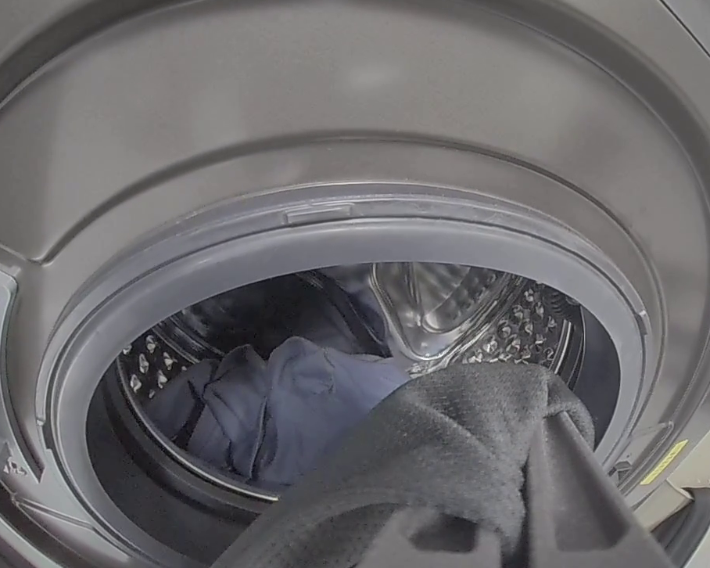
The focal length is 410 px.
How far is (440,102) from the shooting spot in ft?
0.37

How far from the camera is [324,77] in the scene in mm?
108

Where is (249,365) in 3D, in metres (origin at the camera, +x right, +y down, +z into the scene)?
(-0.114, 0.087, 0.454)

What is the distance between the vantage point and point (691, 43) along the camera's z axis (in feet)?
0.29

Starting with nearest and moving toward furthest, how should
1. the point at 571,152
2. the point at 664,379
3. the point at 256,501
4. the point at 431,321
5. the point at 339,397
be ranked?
1. the point at 571,152
2. the point at 664,379
3. the point at 256,501
4. the point at 339,397
5. the point at 431,321

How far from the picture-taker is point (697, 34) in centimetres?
8.7

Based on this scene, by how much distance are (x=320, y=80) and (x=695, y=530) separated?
0.70m

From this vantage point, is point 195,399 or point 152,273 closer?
point 152,273

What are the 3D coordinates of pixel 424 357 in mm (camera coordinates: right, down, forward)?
(94, 104, 577)

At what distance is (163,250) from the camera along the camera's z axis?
12.7 cm

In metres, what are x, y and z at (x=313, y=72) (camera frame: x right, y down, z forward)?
(-0.015, -0.058, 0.107)

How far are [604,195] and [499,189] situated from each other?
1.91 inches

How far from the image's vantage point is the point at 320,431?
0.41 m

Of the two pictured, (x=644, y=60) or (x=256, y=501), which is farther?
(x=256, y=501)

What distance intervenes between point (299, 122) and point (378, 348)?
0.46m

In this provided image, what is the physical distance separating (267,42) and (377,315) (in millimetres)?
441

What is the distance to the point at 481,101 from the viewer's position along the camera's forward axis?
11.3cm

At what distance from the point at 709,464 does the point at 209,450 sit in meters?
0.93

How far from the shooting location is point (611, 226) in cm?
14.6

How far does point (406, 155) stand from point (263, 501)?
1.039 ft

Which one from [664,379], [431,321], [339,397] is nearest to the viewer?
[664,379]

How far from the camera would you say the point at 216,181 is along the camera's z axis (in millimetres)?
122
